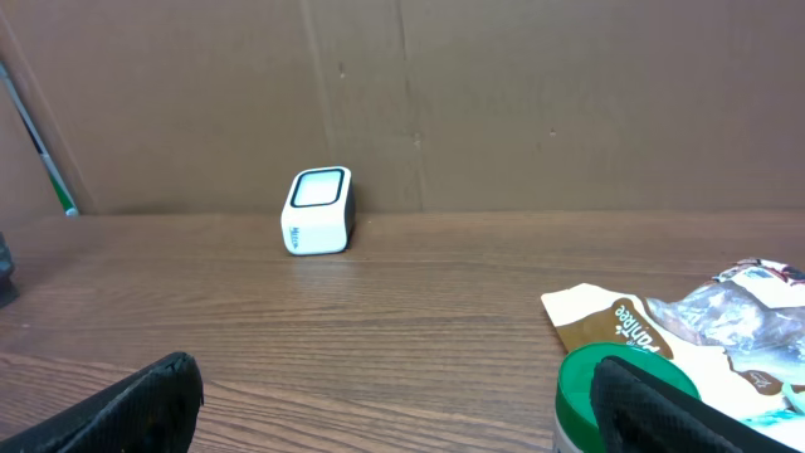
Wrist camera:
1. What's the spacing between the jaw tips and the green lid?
Roughly 5.7 inches
